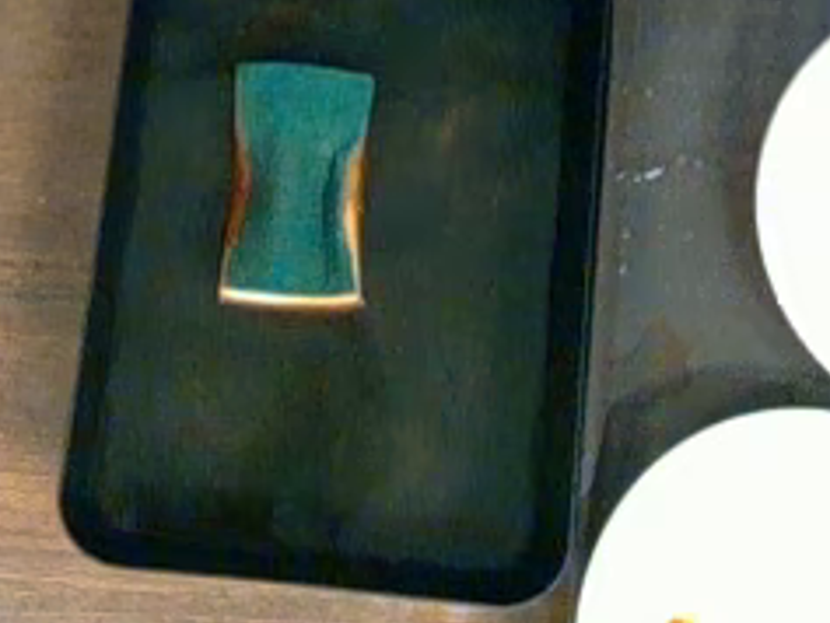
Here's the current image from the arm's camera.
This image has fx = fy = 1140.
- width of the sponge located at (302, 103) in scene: 4.9 centimeters
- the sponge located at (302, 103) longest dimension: 9.7 centimeters
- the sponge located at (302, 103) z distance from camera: 45.3 centimeters
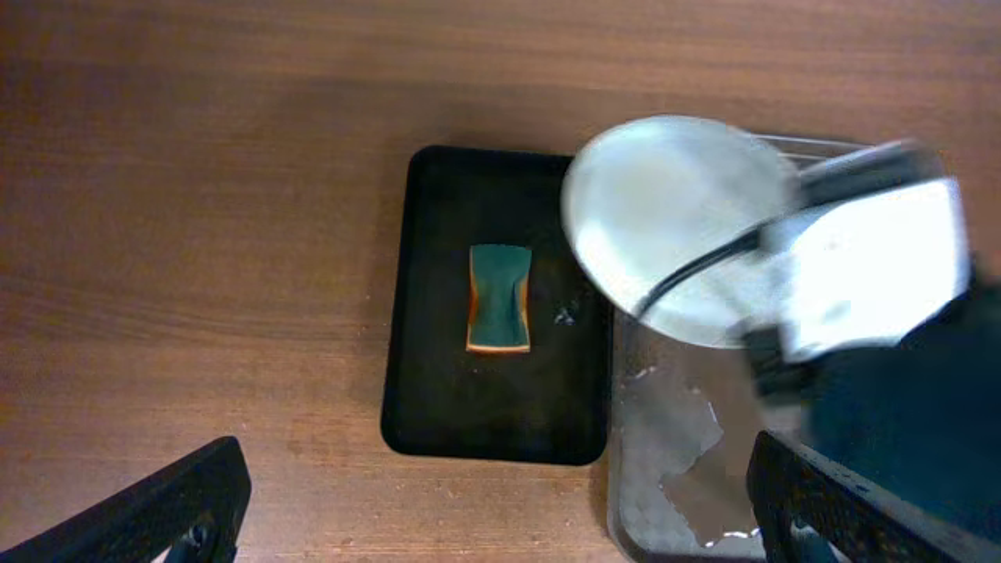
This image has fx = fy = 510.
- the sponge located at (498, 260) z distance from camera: 45.9 centimeters
